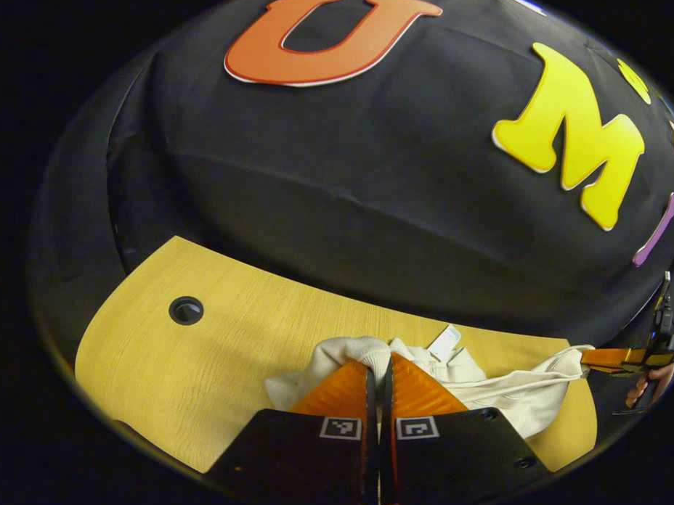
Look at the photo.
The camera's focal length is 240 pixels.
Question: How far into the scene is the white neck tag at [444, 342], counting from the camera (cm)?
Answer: 34.4 cm.

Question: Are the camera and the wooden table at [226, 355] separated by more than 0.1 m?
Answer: Yes.

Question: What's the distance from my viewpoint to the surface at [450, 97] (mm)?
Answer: About 202 mm from the camera.

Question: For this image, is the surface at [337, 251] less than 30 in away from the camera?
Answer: Yes.

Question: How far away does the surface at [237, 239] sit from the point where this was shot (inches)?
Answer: Somewhere near 15.1 in.

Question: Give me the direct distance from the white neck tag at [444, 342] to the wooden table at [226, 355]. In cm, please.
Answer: Roughly 34.2 cm in a straight line.

